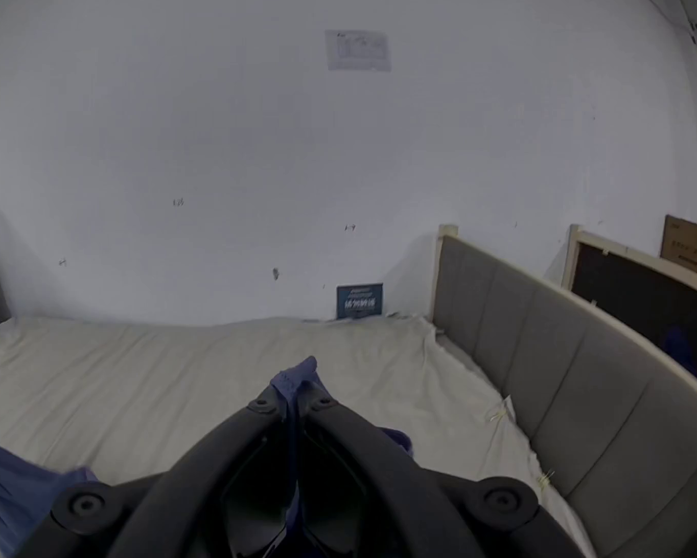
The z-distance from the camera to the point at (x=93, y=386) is 55.4 cm.
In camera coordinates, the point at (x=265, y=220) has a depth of 94.7 cm.
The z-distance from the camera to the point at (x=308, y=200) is 95.1 cm.
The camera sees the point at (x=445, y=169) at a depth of 99.7 cm.
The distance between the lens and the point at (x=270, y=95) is 80.6 cm.
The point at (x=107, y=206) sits 80.6 cm from the camera.
